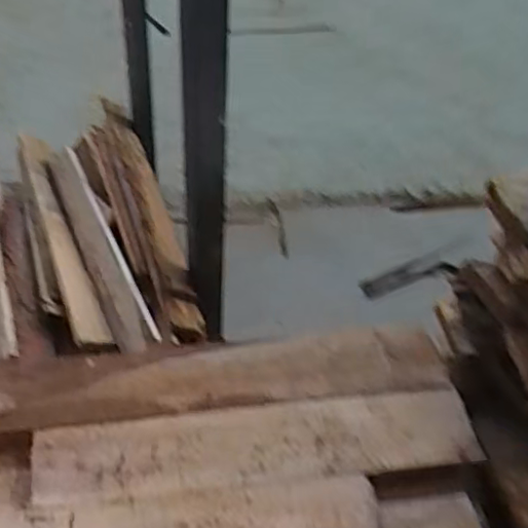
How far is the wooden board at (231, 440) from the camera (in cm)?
55.3
